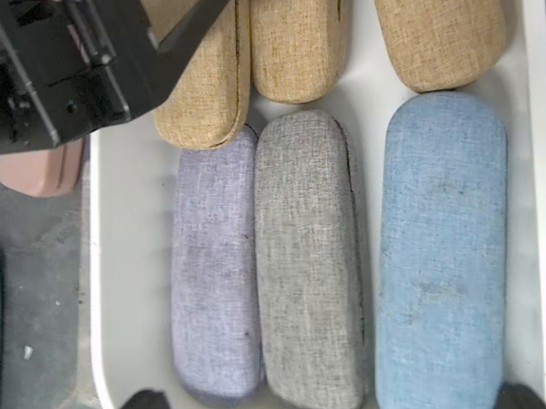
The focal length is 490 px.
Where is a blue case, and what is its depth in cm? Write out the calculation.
Pixel: (440, 309)
Edge pixels: (380, 267), (505, 270)
Span in pixels = √((505 − 380)² + (270 − 267)²) = 125 px
Physical span ≈ 5.8 cm
Depth = focal length × physical span / span in pixels = 490 × 5.8 / 125 = 22.7 cm
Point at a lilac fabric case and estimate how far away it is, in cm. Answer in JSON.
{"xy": [218, 360], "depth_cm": 27.7}
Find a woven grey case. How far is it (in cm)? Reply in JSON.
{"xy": [305, 195], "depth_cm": 25.8}
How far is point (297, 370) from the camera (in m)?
0.259
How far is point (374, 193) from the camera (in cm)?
28.0
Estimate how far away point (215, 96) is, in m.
0.267
